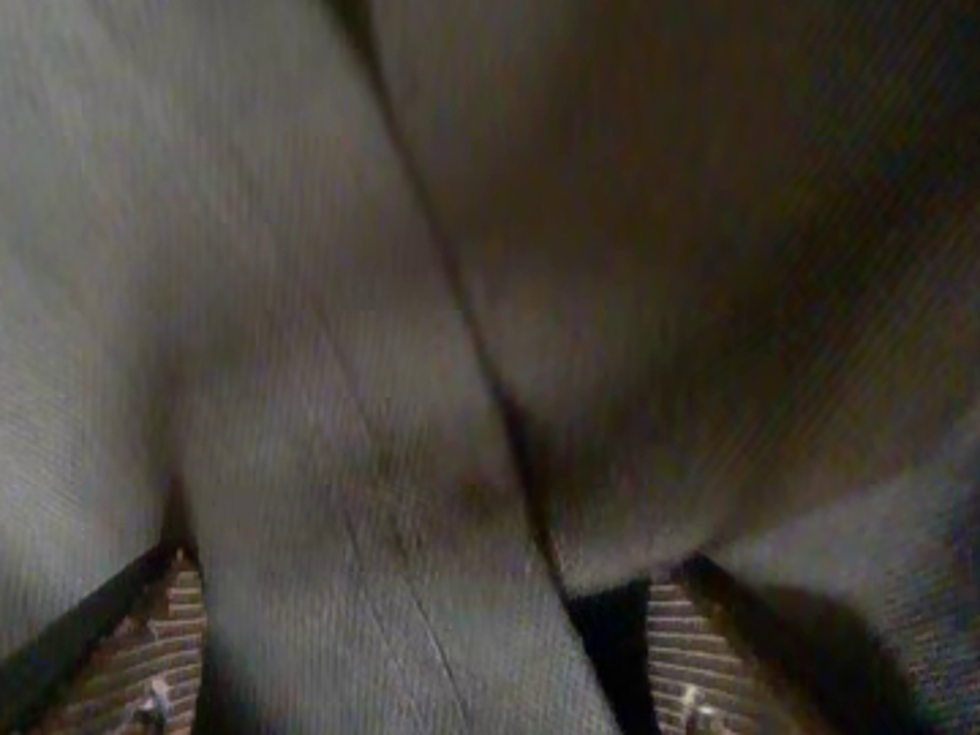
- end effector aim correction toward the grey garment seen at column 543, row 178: 0.011 metres to the right, 0.045 metres up
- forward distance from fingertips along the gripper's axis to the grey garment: 0.005 metres
